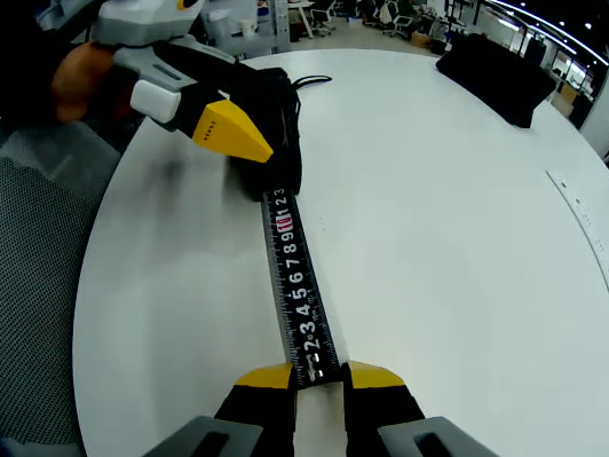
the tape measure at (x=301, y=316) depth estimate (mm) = 124
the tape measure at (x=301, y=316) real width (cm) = 2.4
